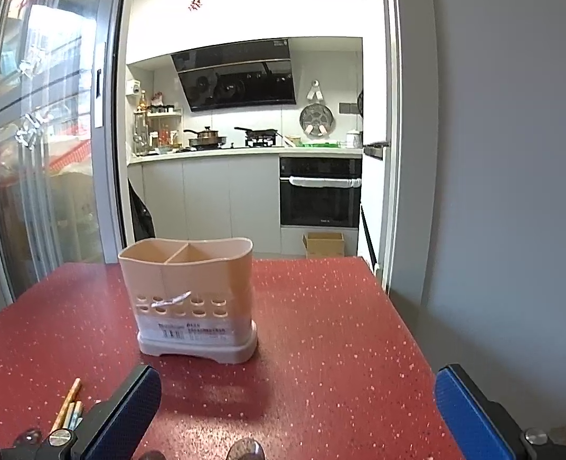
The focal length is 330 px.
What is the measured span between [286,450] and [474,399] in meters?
0.217

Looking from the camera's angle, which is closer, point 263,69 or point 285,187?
point 285,187

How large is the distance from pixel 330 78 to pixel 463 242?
7.023 feet

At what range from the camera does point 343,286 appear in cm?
55.8

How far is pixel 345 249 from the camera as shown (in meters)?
2.096

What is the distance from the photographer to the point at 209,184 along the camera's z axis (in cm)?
215.8

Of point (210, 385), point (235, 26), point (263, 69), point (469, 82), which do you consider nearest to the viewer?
point (210, 385)

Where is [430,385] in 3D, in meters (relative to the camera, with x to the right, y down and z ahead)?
(0.160, 0.164, 0.296)

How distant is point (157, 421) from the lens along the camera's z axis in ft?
0.850

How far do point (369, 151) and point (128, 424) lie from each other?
1.113 meters

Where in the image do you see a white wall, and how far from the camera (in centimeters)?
(543, 152), 44.6 centimeters

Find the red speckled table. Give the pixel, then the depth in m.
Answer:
[332, 364], 0.351 m

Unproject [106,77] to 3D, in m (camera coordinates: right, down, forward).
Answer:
(-0.419, -0.379, 0.634)

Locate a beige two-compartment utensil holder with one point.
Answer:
(192,303)

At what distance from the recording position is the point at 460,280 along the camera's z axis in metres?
0.544

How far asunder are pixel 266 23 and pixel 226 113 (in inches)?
32.31

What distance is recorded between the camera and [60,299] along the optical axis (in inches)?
20.33

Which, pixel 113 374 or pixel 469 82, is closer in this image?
pixel 113 374

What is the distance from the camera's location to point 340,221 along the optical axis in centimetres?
207.0

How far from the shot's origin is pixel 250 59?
7.004 ft
